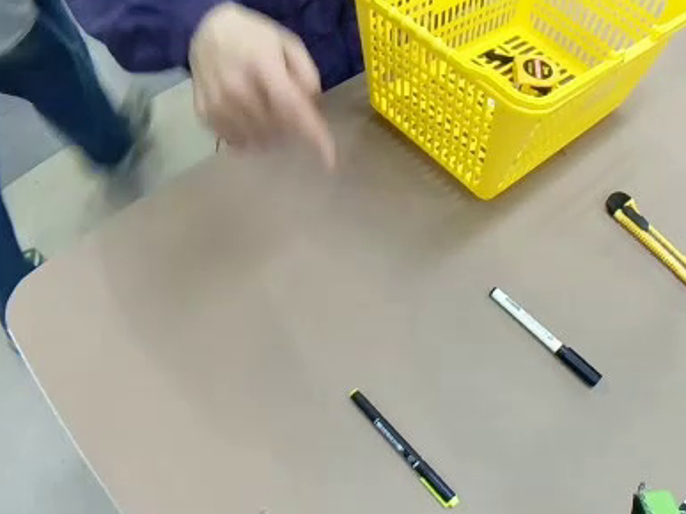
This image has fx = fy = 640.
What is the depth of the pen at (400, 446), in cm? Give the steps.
True size ≈ 13.3 cm
Edges: (352, 393), (454, 506)
Apparent size = √((454 − 352)² + (506 − 393)²) = 152 px
Distance = focal length × true size ÷ apparent size = 640 × 13.3 ÷ 152 = 56.0 cm
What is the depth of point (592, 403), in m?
0.592
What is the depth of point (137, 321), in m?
0.574
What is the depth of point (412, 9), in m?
0.656
